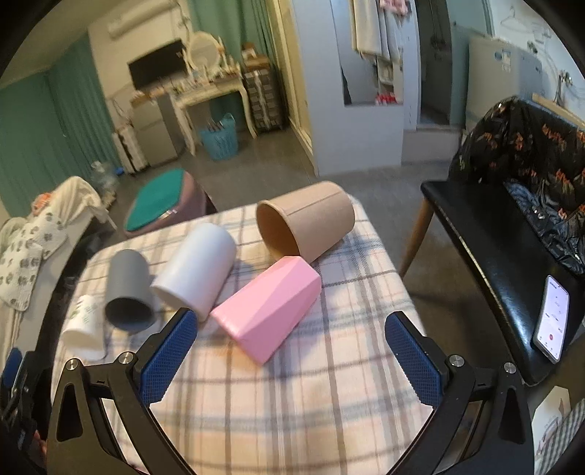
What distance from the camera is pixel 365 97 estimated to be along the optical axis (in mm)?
1059

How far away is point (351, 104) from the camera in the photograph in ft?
3.524

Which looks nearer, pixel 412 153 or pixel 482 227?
pixel 482 227

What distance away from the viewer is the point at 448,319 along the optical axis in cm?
65.8

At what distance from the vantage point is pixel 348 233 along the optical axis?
296mm

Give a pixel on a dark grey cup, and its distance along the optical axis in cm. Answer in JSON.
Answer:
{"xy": [128, 289], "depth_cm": 21.0}

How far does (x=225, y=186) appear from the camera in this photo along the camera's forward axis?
153.1cm

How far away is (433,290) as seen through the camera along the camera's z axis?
0.751 metres

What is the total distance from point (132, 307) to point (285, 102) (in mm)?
2396

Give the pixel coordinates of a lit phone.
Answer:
(552, 323)

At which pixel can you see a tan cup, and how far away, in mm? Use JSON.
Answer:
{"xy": [307, 222], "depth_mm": 221}

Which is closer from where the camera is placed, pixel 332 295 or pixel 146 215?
pixel 332 295

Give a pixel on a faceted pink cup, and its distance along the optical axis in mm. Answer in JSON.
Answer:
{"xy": [267, 311], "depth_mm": 176}

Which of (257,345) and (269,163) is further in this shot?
(269,163)

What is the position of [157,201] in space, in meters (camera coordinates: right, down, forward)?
(-0.398, -0.132, 0.571)

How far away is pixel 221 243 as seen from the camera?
24.6cm

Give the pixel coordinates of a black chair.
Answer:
(486, 233)

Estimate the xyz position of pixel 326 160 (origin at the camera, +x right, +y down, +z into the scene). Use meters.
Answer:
(0.212, -0.527, 1.315)

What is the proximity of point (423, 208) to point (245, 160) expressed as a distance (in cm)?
163.5

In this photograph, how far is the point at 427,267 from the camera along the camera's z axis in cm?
82.3

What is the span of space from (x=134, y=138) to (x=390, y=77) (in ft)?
8.552

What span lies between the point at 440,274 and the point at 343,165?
2.954 feet

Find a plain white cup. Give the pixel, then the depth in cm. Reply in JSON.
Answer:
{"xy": [197, 267], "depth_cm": 21.8}
